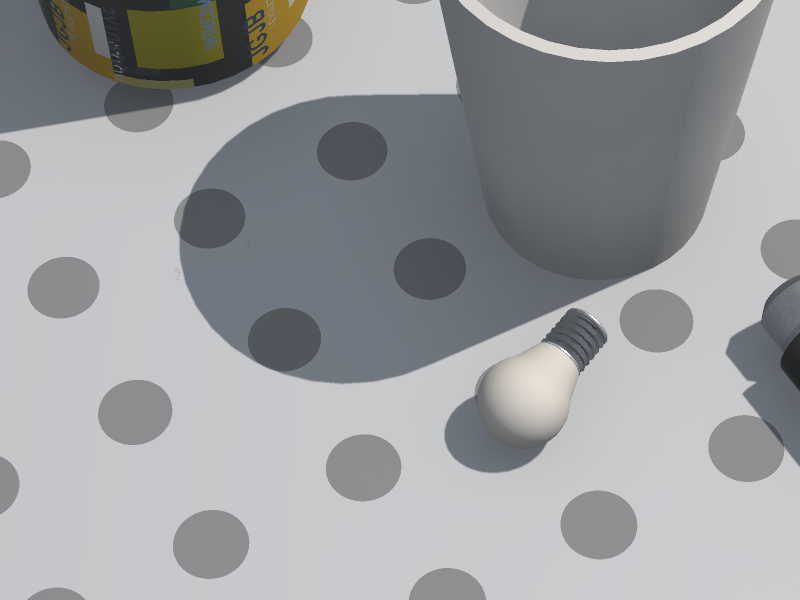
Give me the depth of the bulb at column 539, row 383. Use meters. Tell me briefly. Answer: Estimated at 0.629 m.
Tell me the distance from the viewpoint to pixel column 93, row 397. Use meters. Tell me briefly. Answer: About 0.655 m from the camera.
Please compute the straight-line distance between pixel column 675, row 130 and pixel column 93, row 397. Use meters. Tell me briefly. Answer: Around 0.153 m, point to point.
the camera and pixel column 675, row 130 less than 0.8 m apart? Answer: Yes.
Say the depth of pixel column 741, row 13. Use meters. Tell me briefly. Answer: Approximately 0.576 m.
Pixel column 755, row 84 is how far from the camera? Use meters. Tell me briefly. Answer: Roughly 0.694 m.
Need depth of pixel column 761, row 476 from the camera. Use meters. Tell me briefly. Answer: Looks like 0.638 m.
Looking at this photo, what's the depth of pixel column 63, row 155? Use meters. Tell me briefly. Answer: The camera is 0.690 m from pixel column 63, row 155.
